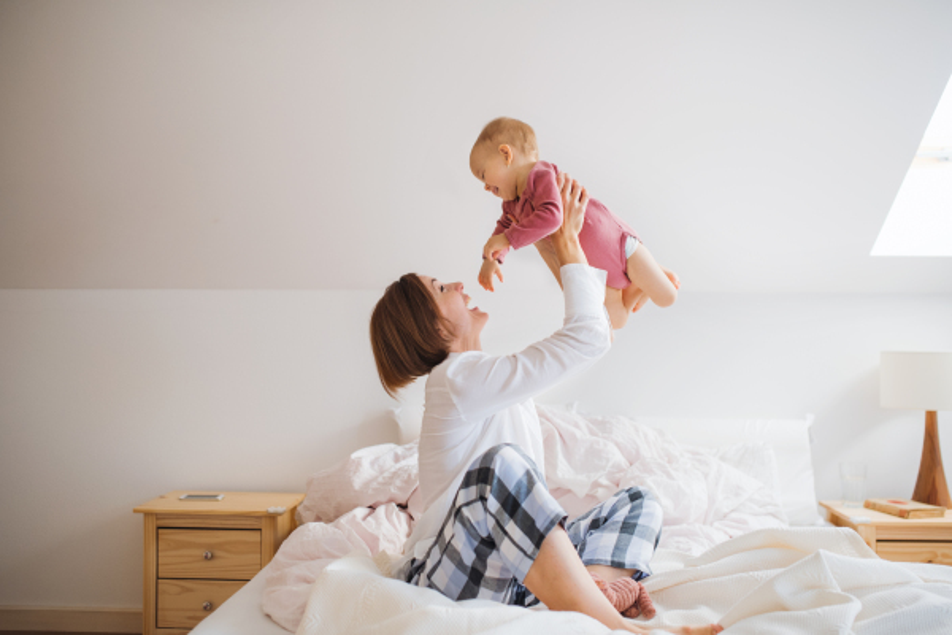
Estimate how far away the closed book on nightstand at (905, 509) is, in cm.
238.7
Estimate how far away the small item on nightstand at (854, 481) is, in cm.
261.3
